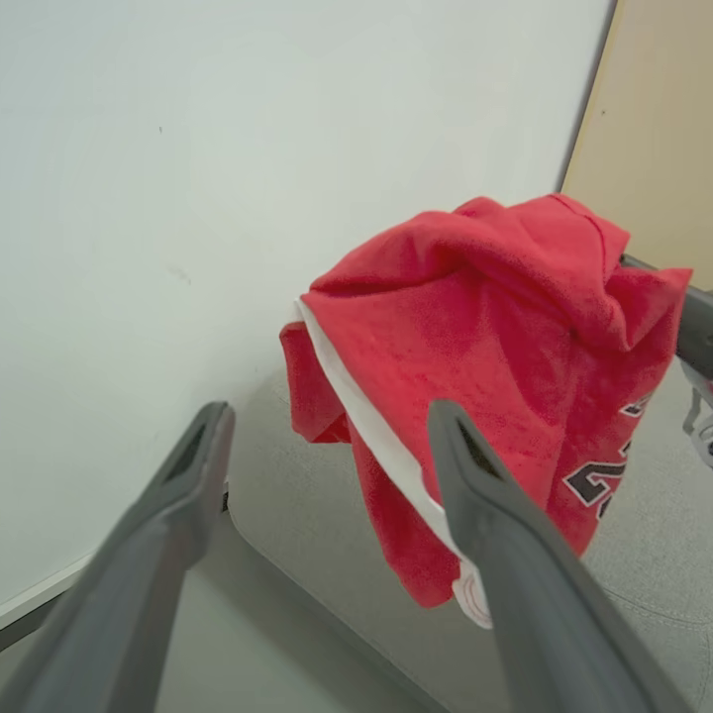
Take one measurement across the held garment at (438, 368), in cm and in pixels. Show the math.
Real size ≈ 14.1 cm
Endpoints: (308, 292), (622, 476)
Size in pixels = sqrt((622 - 308)^2 + (476 - 292)^2) = 364 px
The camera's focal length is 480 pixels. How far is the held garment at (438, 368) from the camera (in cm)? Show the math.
Depth = focal length * real size / size in pixels = 480 * 14.1 / 364 = 18.6 cm
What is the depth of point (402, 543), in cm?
18.4
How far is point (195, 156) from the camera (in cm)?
56.1
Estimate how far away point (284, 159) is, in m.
0.666
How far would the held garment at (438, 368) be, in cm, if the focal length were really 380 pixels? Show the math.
Depth = focal length * real size / size in pixels = 380 * 14.1 / 364 = 14.7 cm
